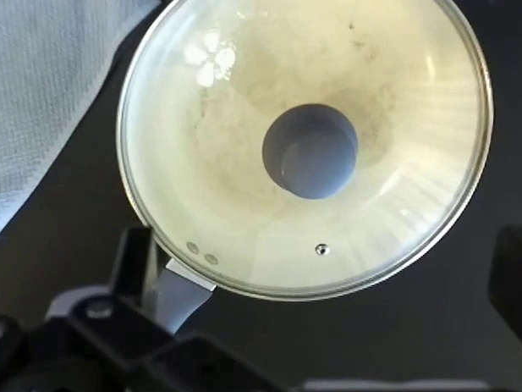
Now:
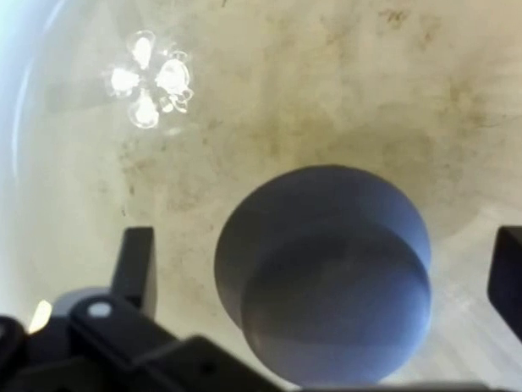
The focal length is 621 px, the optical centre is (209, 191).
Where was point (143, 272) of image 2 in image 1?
on the gripper
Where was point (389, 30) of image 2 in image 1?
[353, 51]
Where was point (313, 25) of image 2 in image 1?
[315, 42]
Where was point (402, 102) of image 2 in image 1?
[354, 90]
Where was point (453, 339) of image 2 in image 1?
[362, 219]
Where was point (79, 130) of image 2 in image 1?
[183, 77]
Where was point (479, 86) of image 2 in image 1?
[393, 88]
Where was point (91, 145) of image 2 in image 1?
[187, 86]
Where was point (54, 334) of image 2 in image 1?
on the gripper
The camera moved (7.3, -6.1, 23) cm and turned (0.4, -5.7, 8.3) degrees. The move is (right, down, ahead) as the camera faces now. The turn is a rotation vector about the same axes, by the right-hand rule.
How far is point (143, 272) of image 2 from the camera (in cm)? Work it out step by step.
Same point in image 1: it moves with the camera, so can't triangulate
Depth ~ 13.2 cm
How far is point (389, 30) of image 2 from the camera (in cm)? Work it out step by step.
Same point in image 1: (353, 51)
Lens distortion: small
With the camera's turn undone = (353, 51) rotated by (-0.4, 5.7, -8.3) degrees = (397, 27)
Shift in x = 397 - 389 = 8 px, too small to triangulate
Depth ~ 25.7 cm
